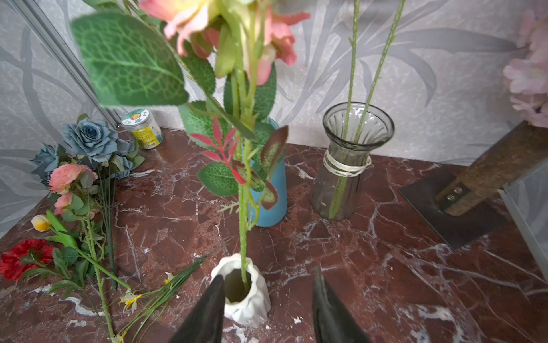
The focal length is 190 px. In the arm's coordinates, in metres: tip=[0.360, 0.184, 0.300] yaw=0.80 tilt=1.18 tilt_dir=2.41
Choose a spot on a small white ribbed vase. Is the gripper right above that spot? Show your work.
Small white ribbed vase: pixel (249, 300)
Going straight down, the gripper lands at: (284, 331)
Gap right in the picture ≈ -0.030 m
Gap up in the picture ≈ 0.012 m
Picture right, in the arm's axes = (cos(yaw), sin(yaw)) = (cos(0.80), sin(0.80)) = (0.697, 0.717)
Picture up, in the arm's axes = (-sin(yaw), cos(yaw)) = (-0.717, 0.697)
Move = gap right × picture right + gap up × picture up = -0.030 × (0.697, 0.717) + 0.012 × (-0.717, 0.697) = (-0.030, -0.013) m
Goal = tip + move = (0.360, 0.184) + (-0.030, -0.013) = (0.330, 0.171) m
Distance to move = √((-0.030)² + (-0.013)²) = 0.033 m
Lined up (within 0.02 m)? 0.033 ≥ 0.02, so no
